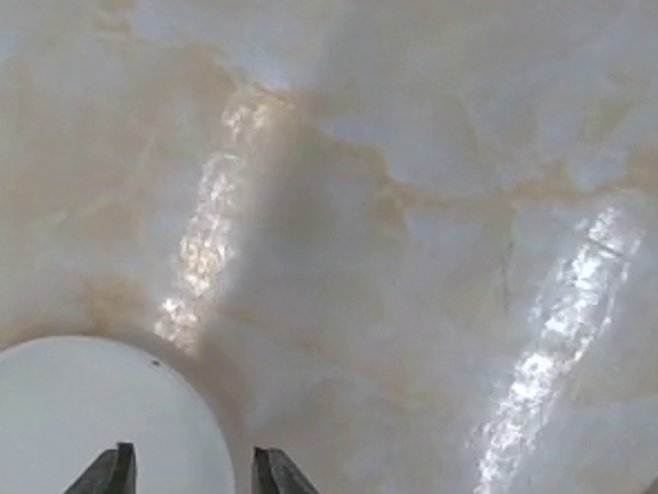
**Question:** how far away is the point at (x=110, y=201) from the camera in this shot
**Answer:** About 174 mm from the camera.

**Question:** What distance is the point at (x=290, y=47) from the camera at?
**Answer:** Its depth is about 168 mm.

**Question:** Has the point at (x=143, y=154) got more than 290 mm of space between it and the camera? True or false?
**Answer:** False

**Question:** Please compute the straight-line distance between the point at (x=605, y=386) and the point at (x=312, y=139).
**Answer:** Approximately 75 mm.

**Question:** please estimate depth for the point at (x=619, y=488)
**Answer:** The depth is 179 mm.

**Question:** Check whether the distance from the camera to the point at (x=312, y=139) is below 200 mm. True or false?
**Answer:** True

